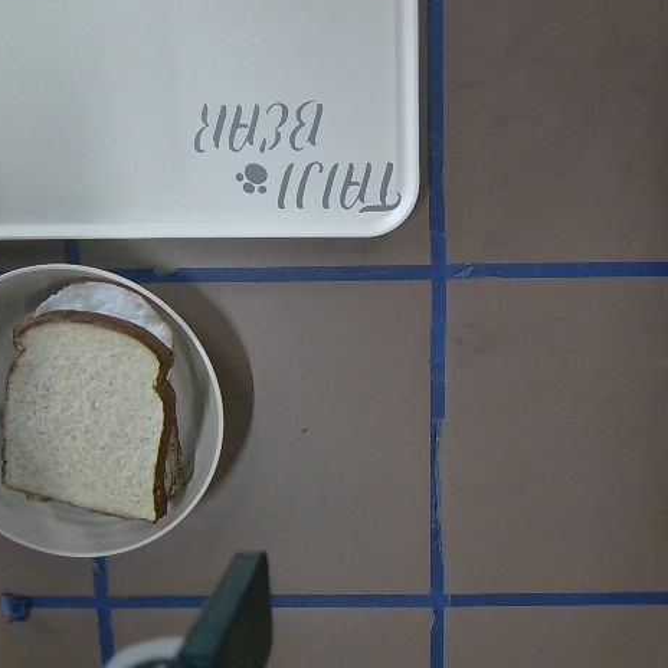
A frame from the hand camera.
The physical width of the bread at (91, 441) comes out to 0.10 m.
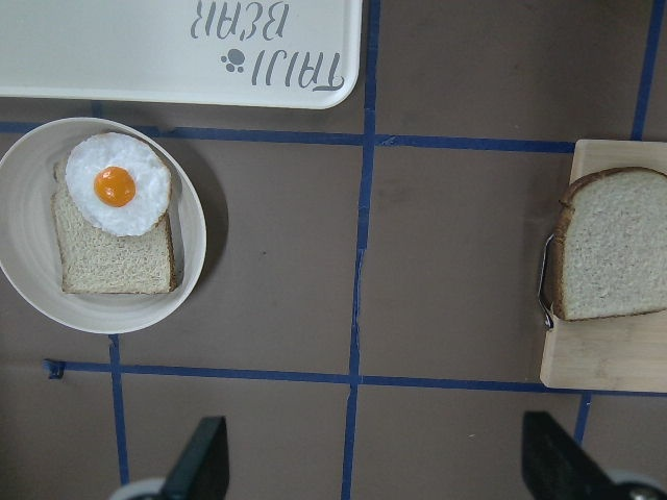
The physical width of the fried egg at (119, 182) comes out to 0.09 m.
